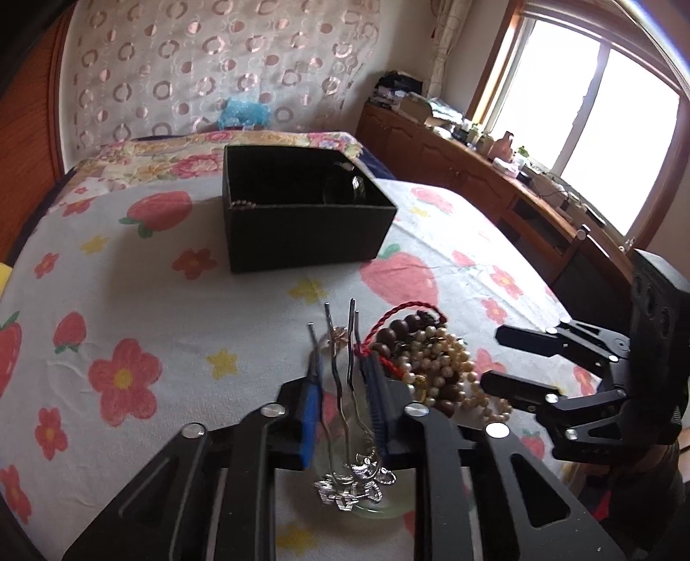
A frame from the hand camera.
Camera-to-pixel 211,288 range?
1) 0.170 metres
2) 0.088 metres
1)
Is pixel 373,332 less than 0.11 metres out from the lens?
1) Yes
2) No
2)
Please report the distance between the lens and pixel 244,202.
1) 0.440 metres
2) 0.241 metres
2)
